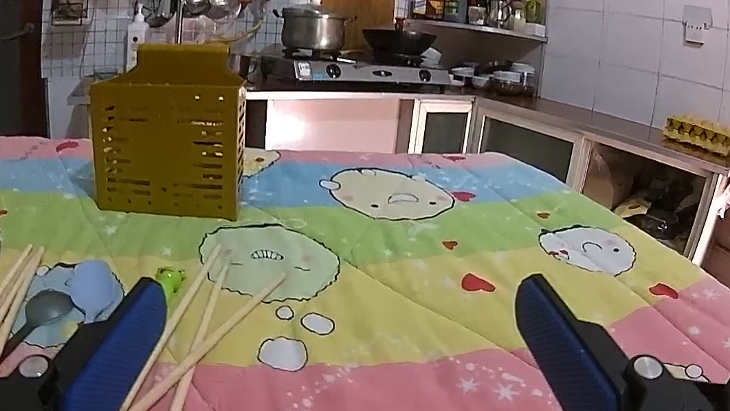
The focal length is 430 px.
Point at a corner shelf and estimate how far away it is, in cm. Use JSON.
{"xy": [482, 5], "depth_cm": 204.9}
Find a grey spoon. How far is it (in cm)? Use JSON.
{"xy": [45, 311], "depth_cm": 21.9}
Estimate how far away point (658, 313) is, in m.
0.238
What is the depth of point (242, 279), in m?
0.298
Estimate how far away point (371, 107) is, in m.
1.561
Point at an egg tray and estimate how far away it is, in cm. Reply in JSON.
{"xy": [702, 132], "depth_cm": 108.7}
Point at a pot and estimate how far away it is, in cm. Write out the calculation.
Position in the image: (313, 29)
Opposite edges: (311, 50), (314, 5)
Size in the image = √((314 - 311)² + (50 - 5)²) = 45 px
Real size ≈ 16.9 cm
Depth = focal length · real size / size in the image = 430 · 16.9 / 45 = 161.5 cm
